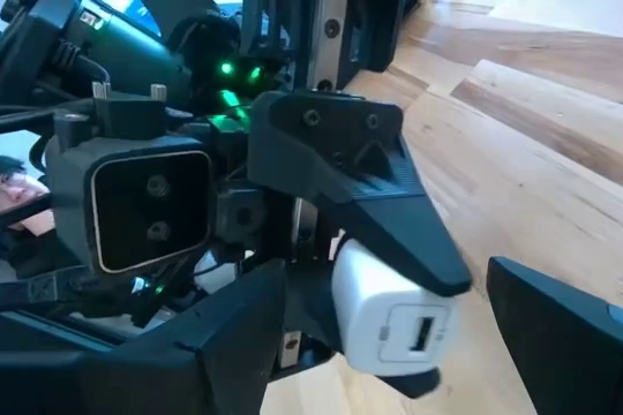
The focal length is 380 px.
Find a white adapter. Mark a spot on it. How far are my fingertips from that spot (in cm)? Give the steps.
Where the fingertips would meet: pixel (395, 271), depth ≈ 10.9 cm
White adapter: pixel (396, 318), depth ≈ 9.5 cm
Forward = object depth − fingertip depth = 9.5 − 10.9 = -1.4 cm
Right of the fingertips ≈ -0.1 cm
Down from the fingertips ≈ 1.0 cm
Straight-line distance = √(forward² + right² + down²) = √((-1.4)² + (-0.1)² + 1.0²) = 1.7 cm
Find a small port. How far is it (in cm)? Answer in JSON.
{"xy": [427, 321], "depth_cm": 9.6}
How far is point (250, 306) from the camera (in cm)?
7.8
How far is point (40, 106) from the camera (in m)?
0.157
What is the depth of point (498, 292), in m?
0.099
